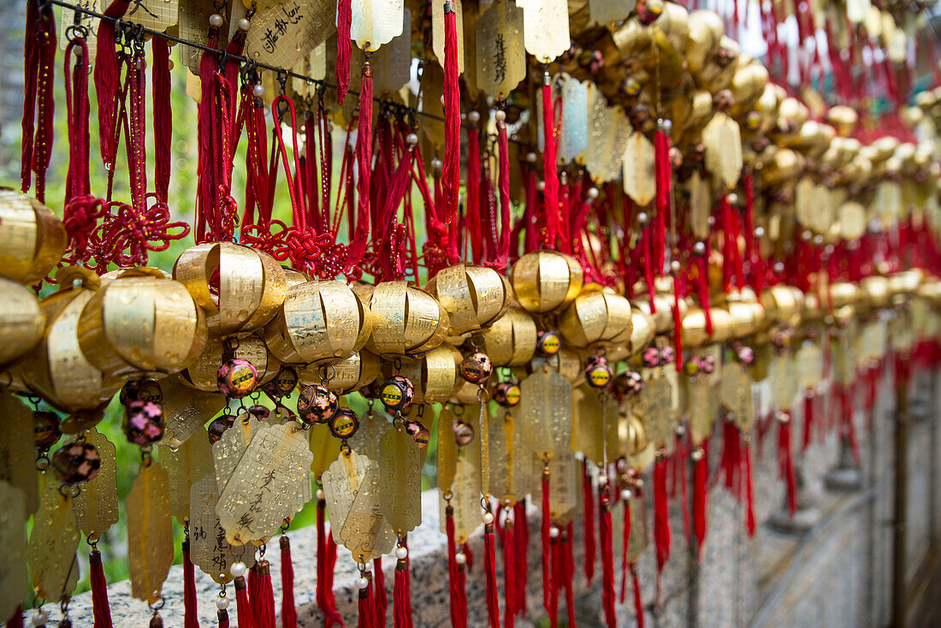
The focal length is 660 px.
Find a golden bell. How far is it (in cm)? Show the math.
Location: (65, 352)
Edge pixels: (65, 269), (71, 411)
Span in the image = sqrt((71 - 65)**2 + (411 - 269)**2) = 142 px
Physical span ~ 4.8 cm
Distance = focal length * physical span / span in the image = 660 * 4.8 / 142 = 22.3 cm
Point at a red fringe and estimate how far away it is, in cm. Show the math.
Location: (162, 115)
Edge pixels: (158, 37), (162, 200)
Span in the image = sqrt((162 - 158)**2 + (200 - 37)**2) = 163 px
Physical span ~ 7.3 cm
Distance = focal length * physical span / span in the image = 660 * 7.3 / 163 = 29.6 cm
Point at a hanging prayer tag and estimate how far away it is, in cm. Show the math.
Location: (150, 533)
Edge pixels: (148, 602), (151, 461)
Span in the image = sqrt((151 - 148)**2 + (602 - 461)**2) = 141 px
Physical span ~ 5.6 cm
Distance = focal length * physical span / span in the image = 660 * 5.6 / 141 = 26.2 cm
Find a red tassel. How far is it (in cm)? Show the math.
Location: (549, 162)
Edge pixels: (546, 72), (553, 249)
Span in the image = sqrt((553 - 546)**2 + (249 - 72)**2) = 177 px
Physical span ~ 9.3 cm
Distance = focal length * physical span / span in the image = 660 * 9.3 / 177 = 34.7 cm
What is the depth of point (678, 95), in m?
0.438
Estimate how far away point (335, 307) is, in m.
0.261
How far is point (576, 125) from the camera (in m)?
0.374
